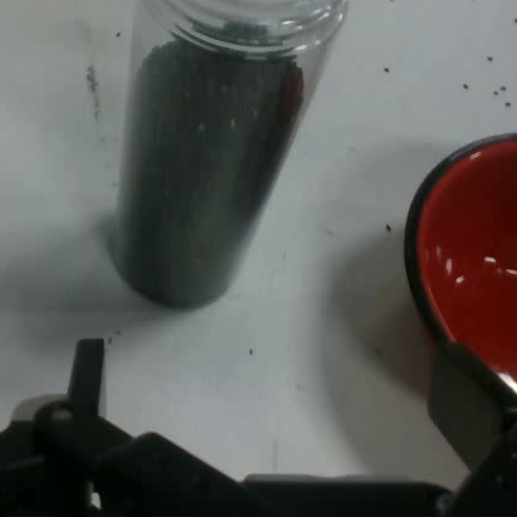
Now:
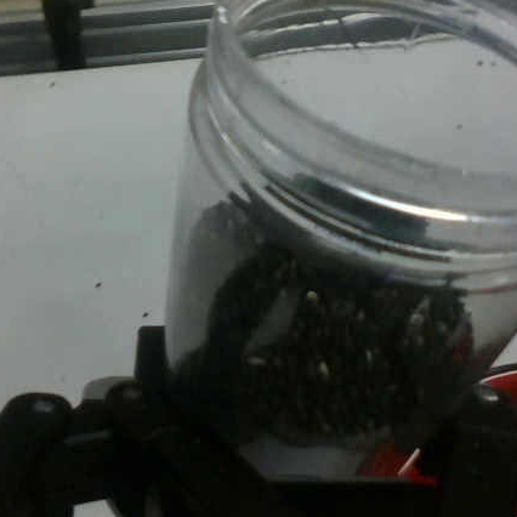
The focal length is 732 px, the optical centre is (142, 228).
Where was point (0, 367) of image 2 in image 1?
[125, 51]
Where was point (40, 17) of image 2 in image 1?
out of view
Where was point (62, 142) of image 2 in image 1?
out of view
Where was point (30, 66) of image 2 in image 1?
out of view
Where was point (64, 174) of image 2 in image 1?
out of view
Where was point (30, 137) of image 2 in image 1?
out of view
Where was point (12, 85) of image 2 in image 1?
out of view
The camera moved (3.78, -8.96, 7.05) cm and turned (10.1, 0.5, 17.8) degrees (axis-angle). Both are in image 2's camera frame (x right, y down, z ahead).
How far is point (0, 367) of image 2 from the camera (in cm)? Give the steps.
In image 1: (125, 51)
Lens distortion: small
Without the rotation = (125, 51) rotated by (-10.1, -0.5, -17.8) degrees = (87, 195)
Parallax in y = 195 - 367 = -172 px
Pixels from centre = 195 - 228 = -33 px
Depth = (focal length * move down - pixels from centre * move ahead) / parallax = (732 * (-8.96) - (-33) * 7.05) / (-172) = (-6558.72 - (-232.65)) / (-172) = -6326.07 / (-172) = 36.8 cm
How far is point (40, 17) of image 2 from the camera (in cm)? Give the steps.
In image 1: out of view, so can't triangulate
Estimated depth: about 65.5 cm
